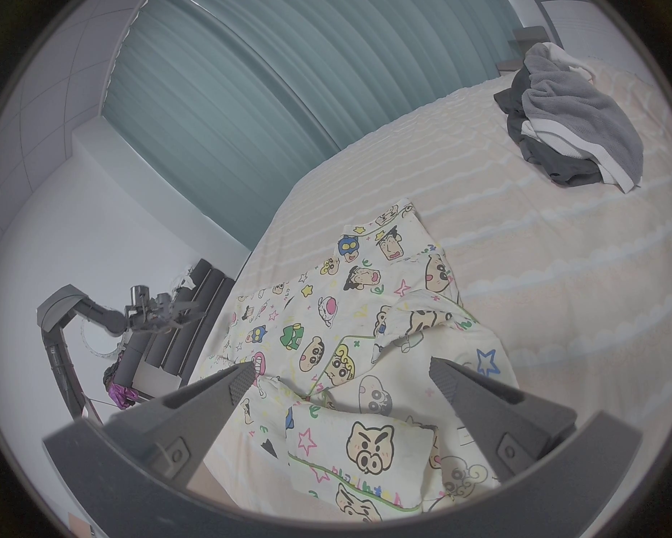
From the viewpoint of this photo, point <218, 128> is 113.3 cm away.
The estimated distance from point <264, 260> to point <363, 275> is 48.4 cm.
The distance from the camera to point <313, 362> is 24.8 cm.
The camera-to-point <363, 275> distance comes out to 27.3 cm.
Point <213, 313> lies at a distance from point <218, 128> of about 170.4 cm.
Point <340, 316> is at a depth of 25.6 cm.
